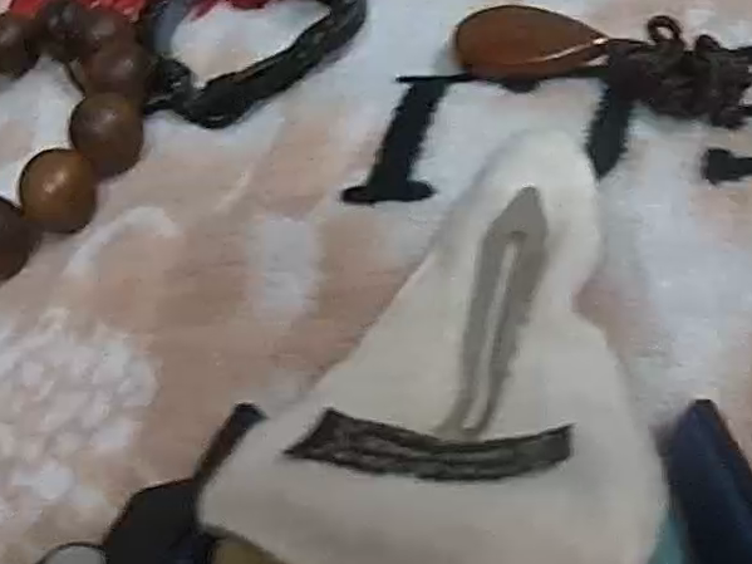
<question>Which side should I shove the brown pendant from, left or right, so it slides out of the frame across the closer side edge?
a. right
b. left</question>
<answer>b</answer>
<question>Would panning the wrist camera slightly left bring the brown pendant nearer the image centre?
a. no
b. yes</question>
<answer>a</answer>
